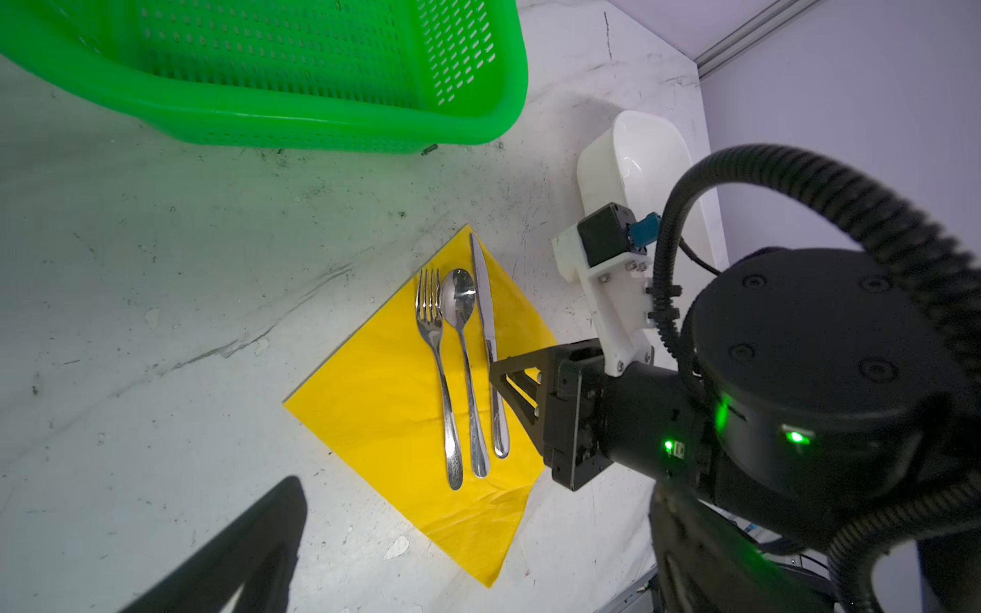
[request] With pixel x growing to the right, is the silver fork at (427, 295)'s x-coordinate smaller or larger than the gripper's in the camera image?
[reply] smaller
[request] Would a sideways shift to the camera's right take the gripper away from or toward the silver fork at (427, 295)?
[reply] away from
